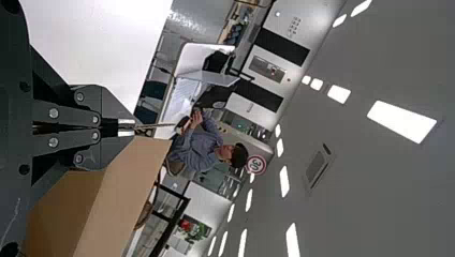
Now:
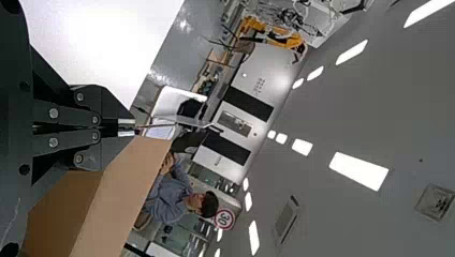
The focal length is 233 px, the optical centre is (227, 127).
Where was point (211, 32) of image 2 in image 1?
out of view
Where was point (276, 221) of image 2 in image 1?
[306, 167]
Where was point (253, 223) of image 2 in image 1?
[284, 168]
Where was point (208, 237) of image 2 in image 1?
[242, 178]
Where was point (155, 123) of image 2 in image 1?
[179, 82]
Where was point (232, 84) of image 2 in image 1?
[264, 25]
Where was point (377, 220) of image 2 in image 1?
[414, 172]
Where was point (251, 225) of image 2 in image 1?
[282, 170]
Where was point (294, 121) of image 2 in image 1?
[332, 65]
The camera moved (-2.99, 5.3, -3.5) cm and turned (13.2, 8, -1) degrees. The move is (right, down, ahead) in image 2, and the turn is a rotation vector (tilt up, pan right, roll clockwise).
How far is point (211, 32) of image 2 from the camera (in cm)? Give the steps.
In image 1: out of view, so can't triangulate
Depth ≈ 390.0 cm
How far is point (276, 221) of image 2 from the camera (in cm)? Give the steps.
In image 1: (306, 167)
Lens distortion: small
With the camera's turn undone = (306, 167) rotated by (-13.2, -8, 1) degrees = (274, 224)
Disparity in y = 224 - 221 = 3 px, too small to triangulate
Depth ≈ 459.0 cm
